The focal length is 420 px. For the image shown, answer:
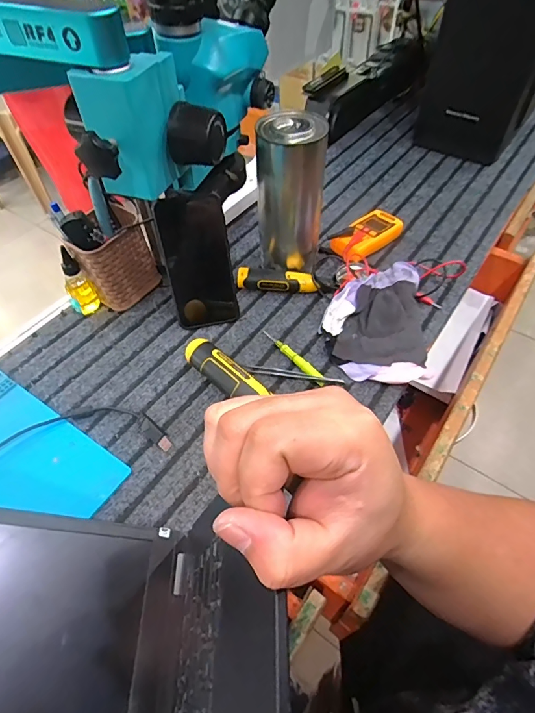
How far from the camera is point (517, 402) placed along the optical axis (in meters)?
1.37

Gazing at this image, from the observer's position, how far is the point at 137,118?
0.34 meters

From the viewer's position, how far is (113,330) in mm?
565

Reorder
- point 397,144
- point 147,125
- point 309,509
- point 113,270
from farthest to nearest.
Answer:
point 397,144 > point 113,270 > point 147,125 > point 309,509

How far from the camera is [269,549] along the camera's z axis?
16.9 cm

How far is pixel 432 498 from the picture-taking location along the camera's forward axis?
10.62 inches

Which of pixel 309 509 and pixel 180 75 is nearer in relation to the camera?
pixel 309 509

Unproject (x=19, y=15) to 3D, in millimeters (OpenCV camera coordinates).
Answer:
(-189, -260, 319)

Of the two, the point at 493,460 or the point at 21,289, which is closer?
the point at 493,460

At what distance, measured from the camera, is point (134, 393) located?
0.50m

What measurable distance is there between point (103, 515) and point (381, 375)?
33.7 cm

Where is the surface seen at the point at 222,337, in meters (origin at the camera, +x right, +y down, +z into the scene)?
(-0.060, -0.024, 0.553)

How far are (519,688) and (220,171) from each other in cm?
57.4

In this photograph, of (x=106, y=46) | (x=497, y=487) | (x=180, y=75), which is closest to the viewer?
(x=106, y=46)

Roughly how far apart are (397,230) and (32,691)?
2.211 feet

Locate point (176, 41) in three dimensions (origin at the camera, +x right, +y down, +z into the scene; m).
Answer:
(-0.089, -0.311, 0.413)

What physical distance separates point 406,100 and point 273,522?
44.61 inches

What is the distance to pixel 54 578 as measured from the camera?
0.32m

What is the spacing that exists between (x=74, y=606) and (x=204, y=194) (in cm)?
45.2

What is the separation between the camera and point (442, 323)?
55.8cm

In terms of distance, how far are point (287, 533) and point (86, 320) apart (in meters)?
0.49

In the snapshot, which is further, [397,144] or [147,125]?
[397,144]

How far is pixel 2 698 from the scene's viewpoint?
28.0 cm
